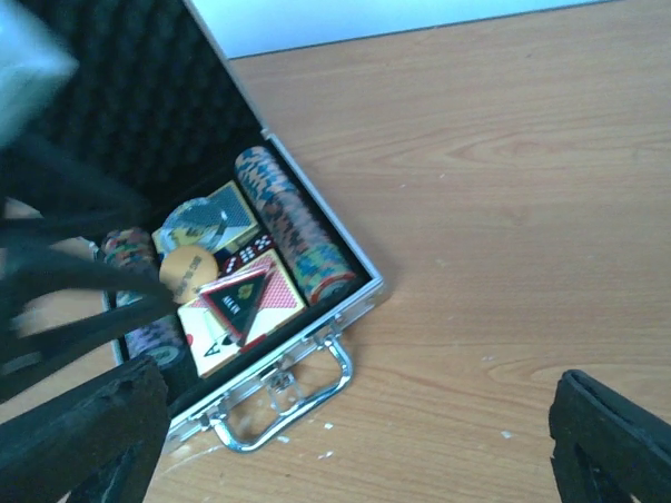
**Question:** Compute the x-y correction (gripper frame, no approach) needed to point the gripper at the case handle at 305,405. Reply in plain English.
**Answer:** The alignment correction needed for the case handle at 305,405 in the gripper frame is 4cm to the left and 17cm down.

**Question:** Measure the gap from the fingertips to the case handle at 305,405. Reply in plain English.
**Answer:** The gap from the gripper tips to the case handle at 305,405 is around 22cm.

